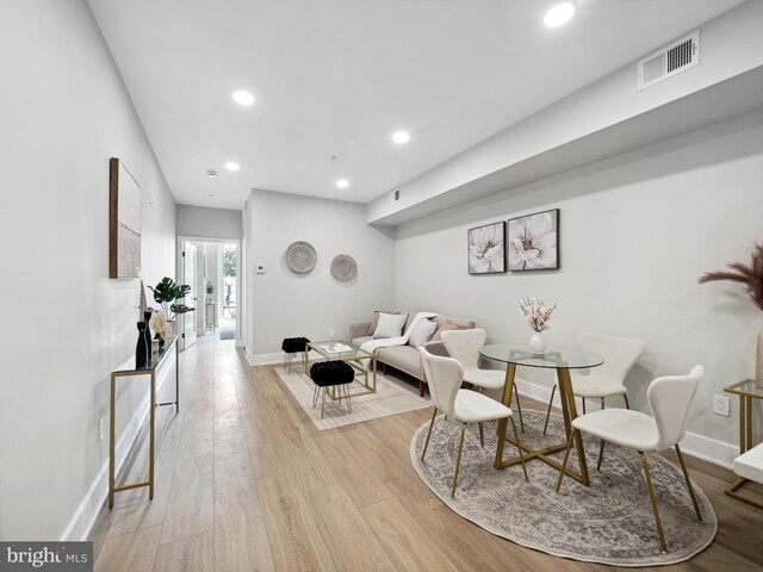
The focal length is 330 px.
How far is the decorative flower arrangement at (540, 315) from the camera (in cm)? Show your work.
Opposite edges: (519, 306), (557, 306)
True size ≈ 29.0 cm
Size in pixels = 557 − 519 = 38 px
Distance from the camera = focal length × true size ÷ size in pixels = 330 × 29.0 ÷ 38 = 251.8 cm
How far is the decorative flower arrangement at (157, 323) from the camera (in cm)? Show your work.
Opposite edges: (159, 309), (159, 333)
True size ≈ 16.5 cm
Size in pixels = 333 − 309 = 24 px
Distance from the camera = focal length × true size ÷ size in pixels = 330 × 16.5 ÷ 24 = 226.9 cm
